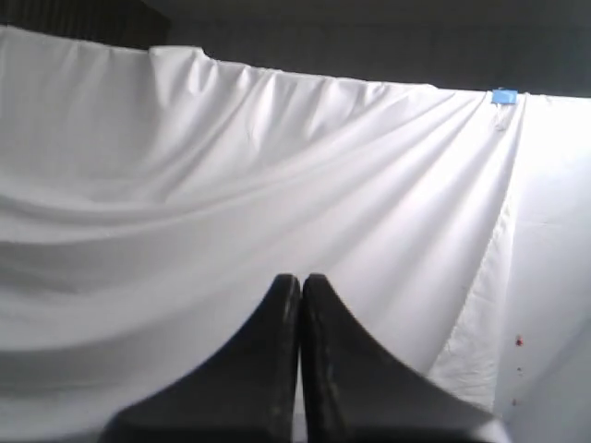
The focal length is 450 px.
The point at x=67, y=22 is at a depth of 405.7 cm.
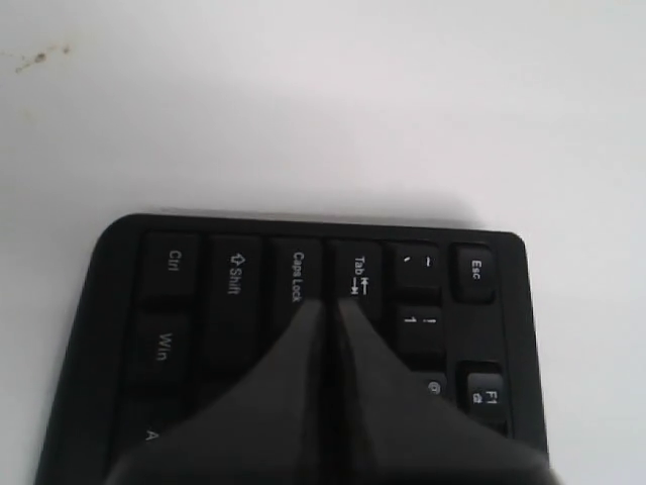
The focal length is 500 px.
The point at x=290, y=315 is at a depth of 14.8 cm.
